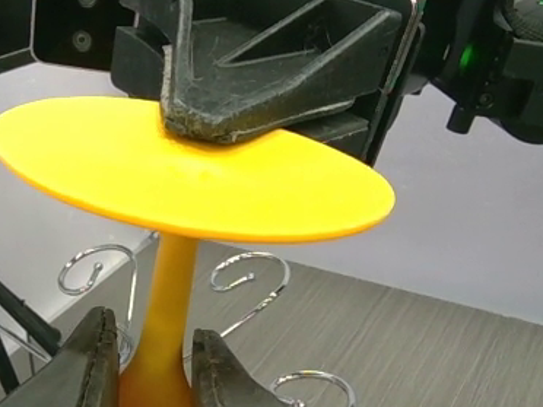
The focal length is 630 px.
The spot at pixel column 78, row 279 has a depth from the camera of 96 cm.
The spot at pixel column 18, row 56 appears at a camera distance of 50 cm.
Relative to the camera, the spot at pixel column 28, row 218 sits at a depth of 86 cm.
